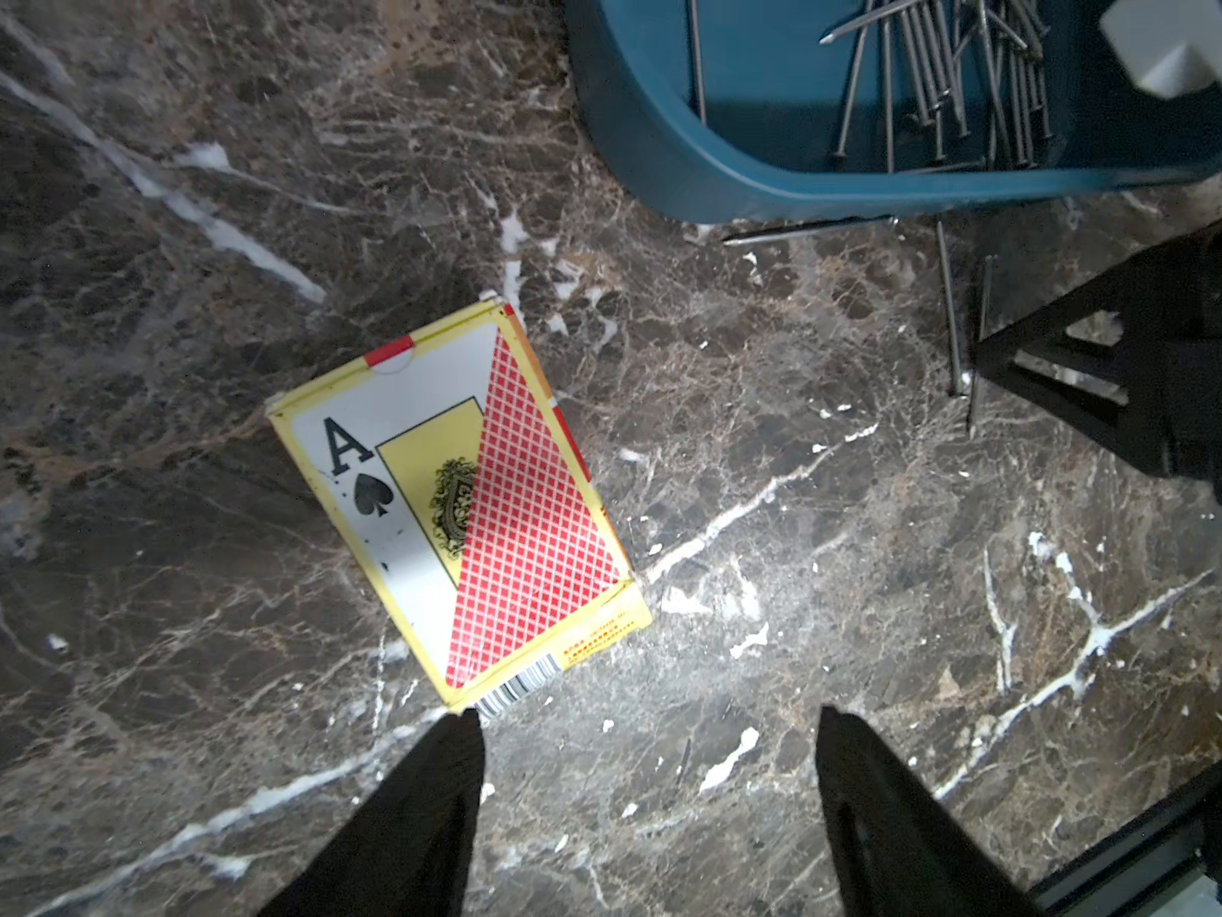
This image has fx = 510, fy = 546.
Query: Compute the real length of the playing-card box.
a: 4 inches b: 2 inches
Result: a
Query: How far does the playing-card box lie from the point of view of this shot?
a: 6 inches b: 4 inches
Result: a
